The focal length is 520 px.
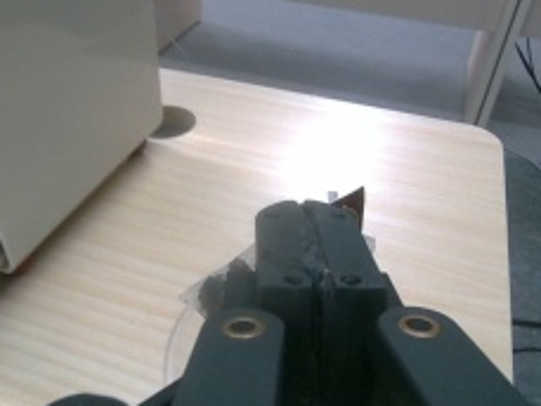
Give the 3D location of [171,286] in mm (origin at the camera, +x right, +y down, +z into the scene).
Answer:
(-52, 44, 269)

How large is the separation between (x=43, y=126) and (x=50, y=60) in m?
0.03

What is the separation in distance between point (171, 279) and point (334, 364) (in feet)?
0.67

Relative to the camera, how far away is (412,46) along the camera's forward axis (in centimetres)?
211.0

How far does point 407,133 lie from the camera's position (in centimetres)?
39.9

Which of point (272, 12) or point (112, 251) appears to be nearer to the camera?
point (112, 251)

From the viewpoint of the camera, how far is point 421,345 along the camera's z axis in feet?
0.22

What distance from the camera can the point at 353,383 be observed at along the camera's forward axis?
8.0 centimetres

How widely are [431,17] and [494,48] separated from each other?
0.634 ft

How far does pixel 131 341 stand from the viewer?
24.2cm

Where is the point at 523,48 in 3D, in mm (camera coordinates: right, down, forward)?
(910, -558, 1883)

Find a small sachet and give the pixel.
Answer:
(225,282)

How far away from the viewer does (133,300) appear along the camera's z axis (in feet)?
0.85

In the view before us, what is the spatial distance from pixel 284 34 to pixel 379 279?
2186 millimetres

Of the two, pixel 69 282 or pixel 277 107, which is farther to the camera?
pixel 277 107

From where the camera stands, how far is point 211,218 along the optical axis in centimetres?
31.1

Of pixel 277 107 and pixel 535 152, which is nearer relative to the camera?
pixel 277 107

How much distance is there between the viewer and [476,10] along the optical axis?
1390 millimetres
